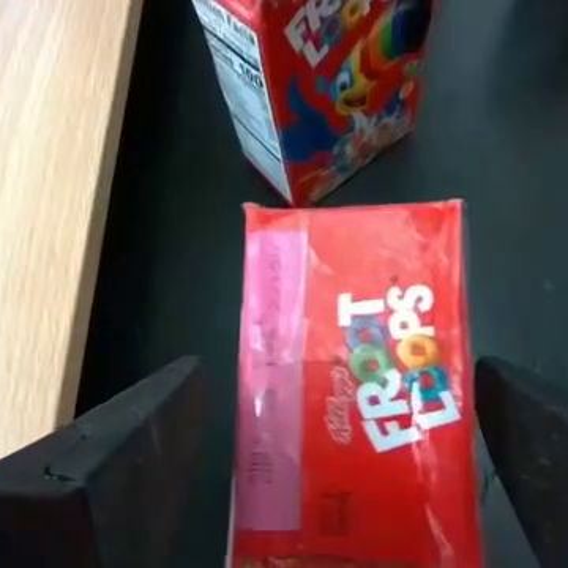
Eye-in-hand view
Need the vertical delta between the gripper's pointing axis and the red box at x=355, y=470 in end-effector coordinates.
down: 3 mm
